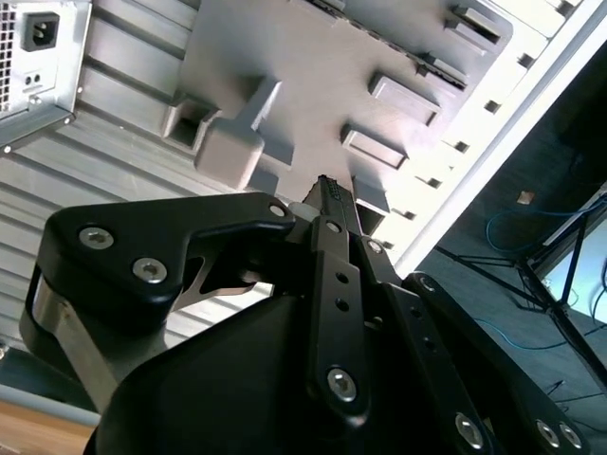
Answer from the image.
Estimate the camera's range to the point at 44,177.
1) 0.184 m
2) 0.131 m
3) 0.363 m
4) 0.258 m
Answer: 3) 0.363 m
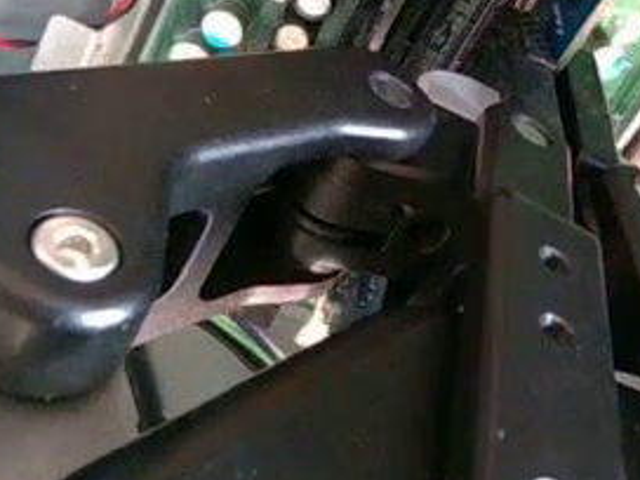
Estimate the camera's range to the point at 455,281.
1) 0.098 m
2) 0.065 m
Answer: 1) 0.098 m
